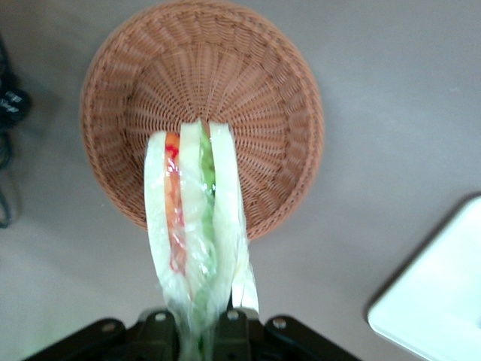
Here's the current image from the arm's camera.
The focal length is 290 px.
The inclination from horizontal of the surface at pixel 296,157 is 64 deg.
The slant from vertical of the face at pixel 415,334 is 88 deg.
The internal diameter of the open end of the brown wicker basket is 26.6 cm.
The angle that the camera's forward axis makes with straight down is 17 deg.
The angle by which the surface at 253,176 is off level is 5 deg.
